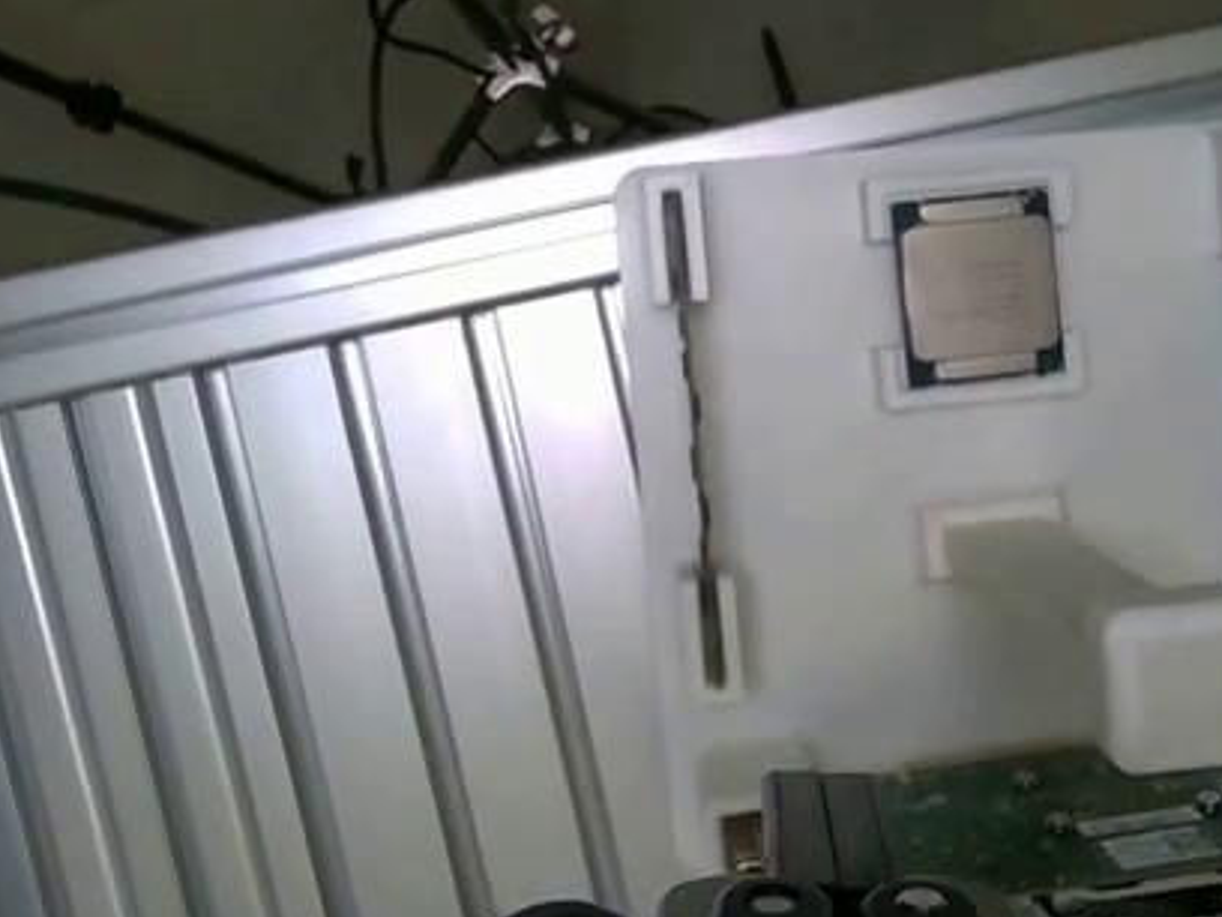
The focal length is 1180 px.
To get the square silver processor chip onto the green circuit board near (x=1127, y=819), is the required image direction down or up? down
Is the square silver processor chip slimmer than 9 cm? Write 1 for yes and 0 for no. 1
